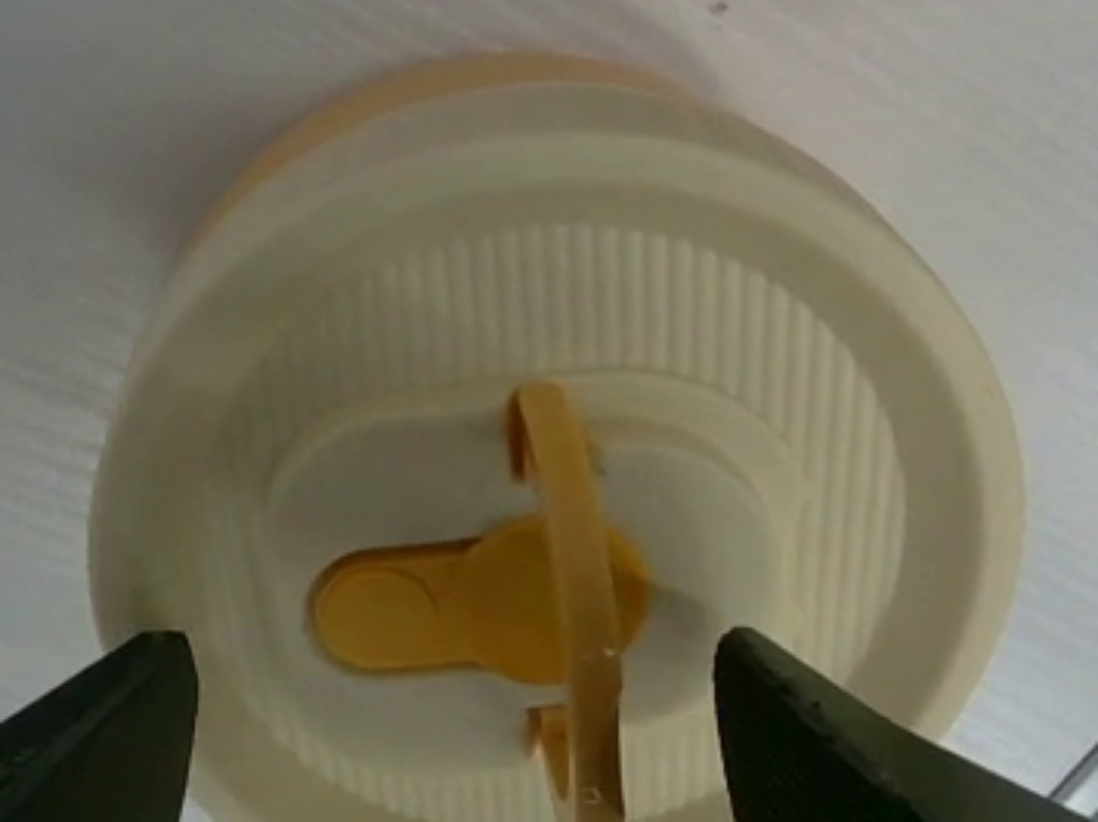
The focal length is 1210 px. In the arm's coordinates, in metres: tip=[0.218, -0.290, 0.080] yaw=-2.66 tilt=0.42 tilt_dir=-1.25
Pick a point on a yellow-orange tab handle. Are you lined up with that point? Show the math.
Yellow-orange tab handle: at (576, 733)
Going straight down, the gripper lands at: (444, 661)
Gap right in the picture ≈ 0.013 m
Gap up in the picture ≈ 0.001 m
Picture right, in the arm's axes = (cos(yaw), sin(yaw)) = (cos(-2.66), sin(-2.66)) = (-0.886, -0.463)
Picture up, in the arm's axes = (-sin(yaw), cos(yaw)) = (0.463, -0.886)
Move = gap right × picture right + gap up × picture up = 0.013 × (-0.886, -0.463) + 0.001 × (0.463, -0.886) = (-0.011, -0.007) m
Goal = tip + move = (0.218, -0.290) + (-0.011, -0.007) = (0.207, -0.297) m
Distance to move = √((-0.011)² + (-0.007)²) = 0.013 m
Lined up (within 0.02 m)? 0.013 < 0.02, so yes
